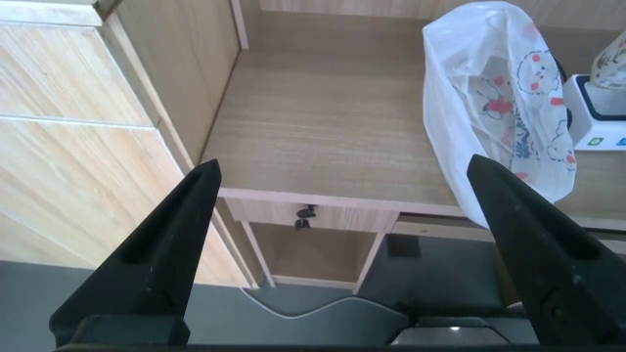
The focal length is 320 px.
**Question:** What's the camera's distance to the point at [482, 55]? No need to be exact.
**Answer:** 562 mm.

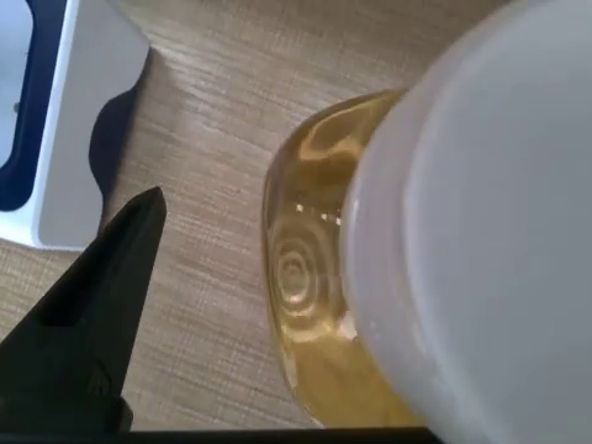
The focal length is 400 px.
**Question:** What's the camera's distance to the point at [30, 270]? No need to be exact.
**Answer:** 185 mm.

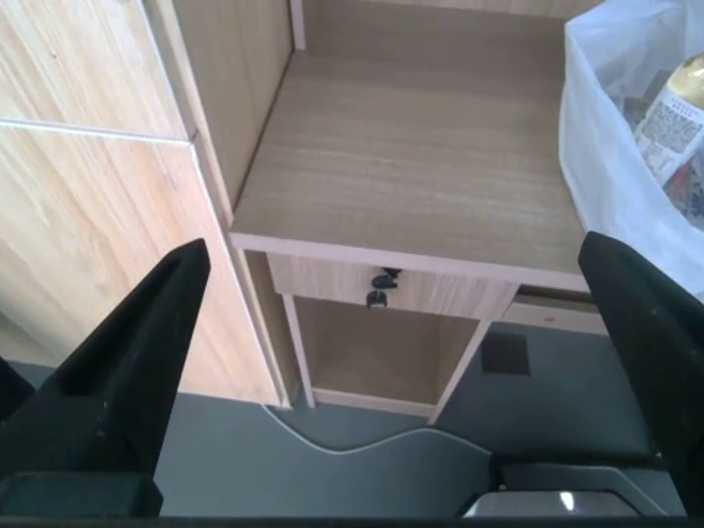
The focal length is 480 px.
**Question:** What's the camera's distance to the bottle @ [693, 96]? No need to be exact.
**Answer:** 441 mm.

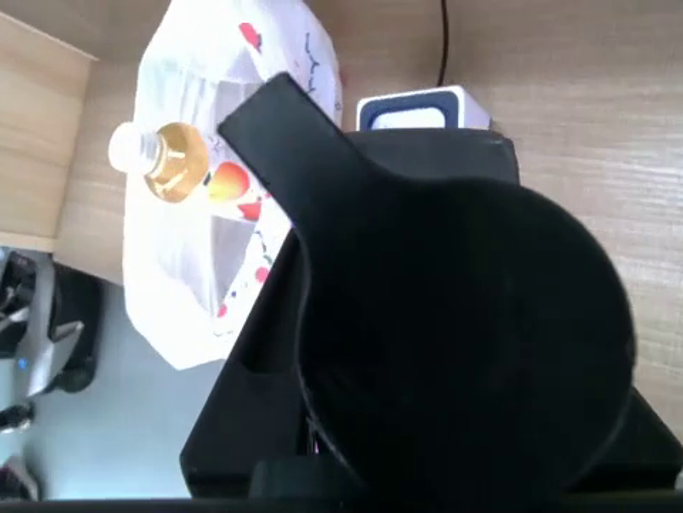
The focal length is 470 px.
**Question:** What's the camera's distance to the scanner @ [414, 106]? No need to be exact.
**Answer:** 351 mm.

